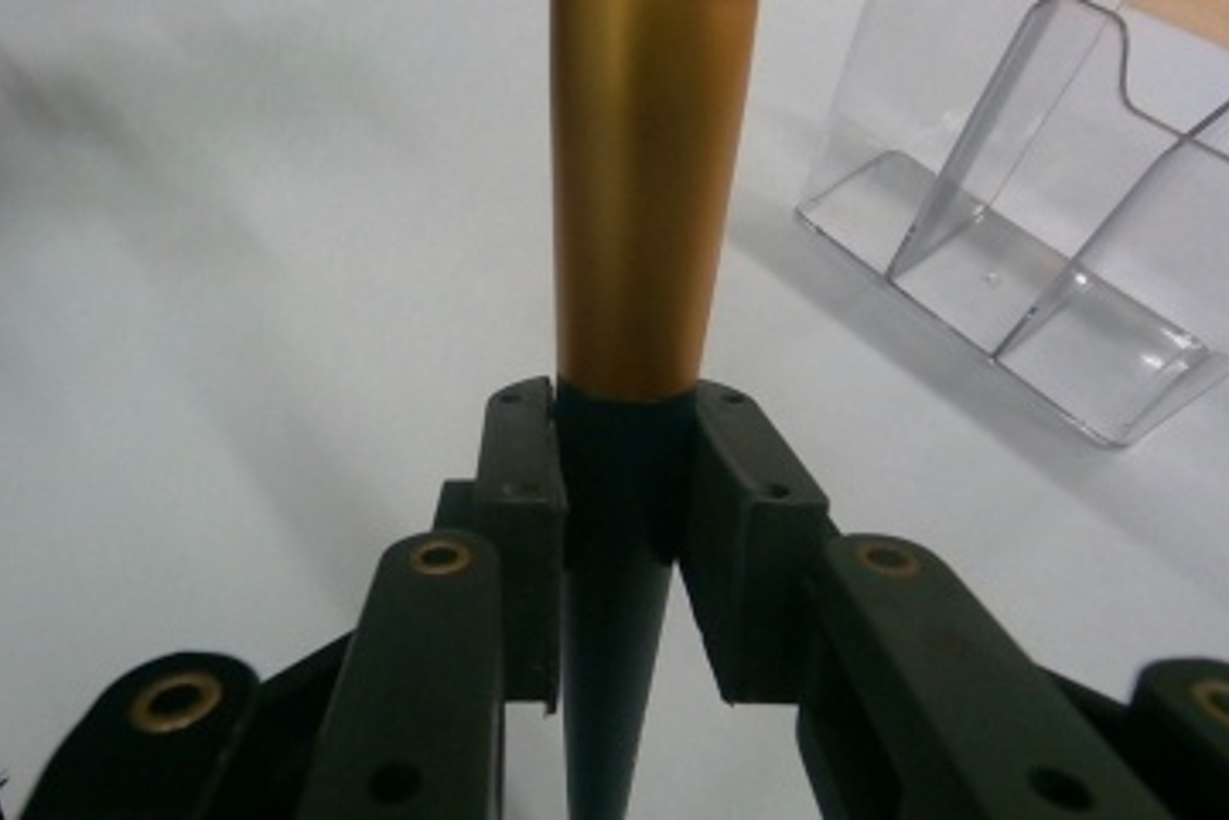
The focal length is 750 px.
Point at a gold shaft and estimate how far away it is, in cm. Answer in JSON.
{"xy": [650, 56], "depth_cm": 6.5}
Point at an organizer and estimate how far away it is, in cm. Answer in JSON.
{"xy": [1036, 182], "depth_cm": 18.8}
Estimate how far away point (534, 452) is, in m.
0.085
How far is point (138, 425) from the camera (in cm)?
23.0
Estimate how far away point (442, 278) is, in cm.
25.7
